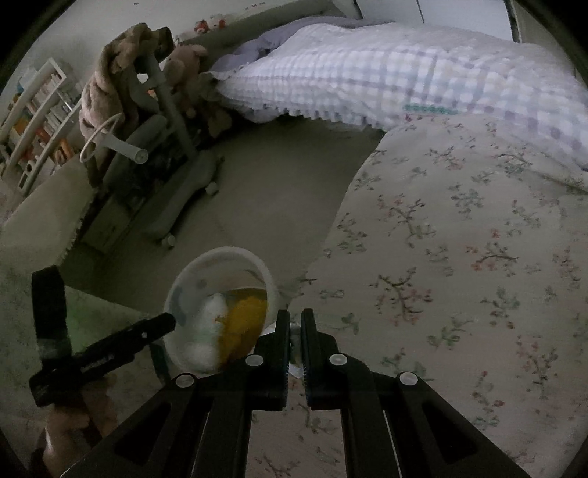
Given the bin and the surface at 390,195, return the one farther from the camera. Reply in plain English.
Probably the bin.

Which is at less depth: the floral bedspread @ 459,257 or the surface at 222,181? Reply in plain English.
The floral bedspread @ 459,257 is in front.

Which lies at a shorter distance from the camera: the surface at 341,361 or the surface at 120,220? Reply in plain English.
The closer one is the surface at 341,361.

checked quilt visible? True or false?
true

